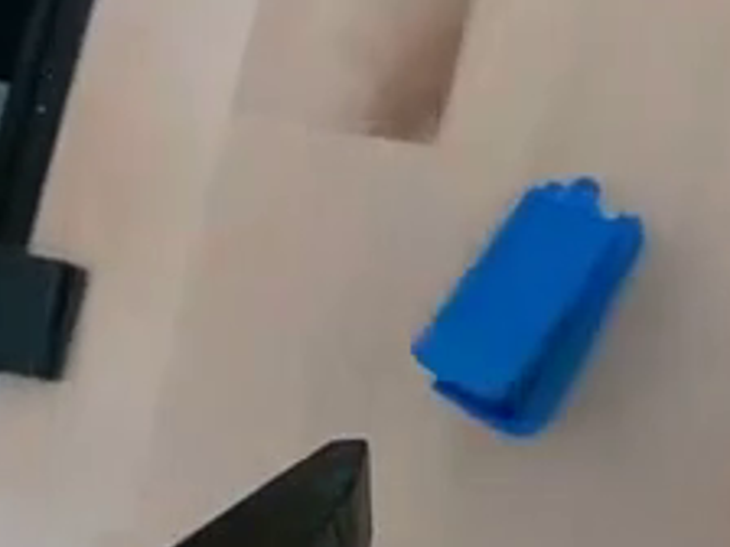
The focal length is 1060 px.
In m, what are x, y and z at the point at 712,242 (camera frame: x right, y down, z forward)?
(0.055, -0.005, 0.164)

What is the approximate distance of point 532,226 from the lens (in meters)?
0.161

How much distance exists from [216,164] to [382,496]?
7.6 cm

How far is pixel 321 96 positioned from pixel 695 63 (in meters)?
0.072

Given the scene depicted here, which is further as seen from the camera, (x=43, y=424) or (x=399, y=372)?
(x=43, y=424)

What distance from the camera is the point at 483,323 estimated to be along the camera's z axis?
155 millimetres

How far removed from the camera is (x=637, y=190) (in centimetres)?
17.2

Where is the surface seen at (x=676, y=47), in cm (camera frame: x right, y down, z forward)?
(5.2, -3.8, 17.2)

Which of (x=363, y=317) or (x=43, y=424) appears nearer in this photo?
(x=363, y=317)

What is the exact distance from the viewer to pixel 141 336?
219 mm

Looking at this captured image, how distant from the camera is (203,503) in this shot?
20.5 centimetres

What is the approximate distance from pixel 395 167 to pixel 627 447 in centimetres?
6.7

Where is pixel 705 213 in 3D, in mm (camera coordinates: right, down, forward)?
(55, -10, 165)

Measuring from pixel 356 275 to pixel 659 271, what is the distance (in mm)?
57

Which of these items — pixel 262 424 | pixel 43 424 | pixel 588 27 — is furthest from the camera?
pixel 43 424

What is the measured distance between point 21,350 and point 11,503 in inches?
1.29

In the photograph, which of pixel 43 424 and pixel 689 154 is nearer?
pixel 689 154

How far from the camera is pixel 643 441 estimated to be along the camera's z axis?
0.539ft

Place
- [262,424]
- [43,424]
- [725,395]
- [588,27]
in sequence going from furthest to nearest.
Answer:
[43,424]
[262,424]
[588,27]
[725,395]

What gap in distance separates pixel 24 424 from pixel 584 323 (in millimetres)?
127

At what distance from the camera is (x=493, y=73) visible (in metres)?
0.189

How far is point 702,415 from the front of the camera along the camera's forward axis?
16.1 cm

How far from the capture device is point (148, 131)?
22.7 cm
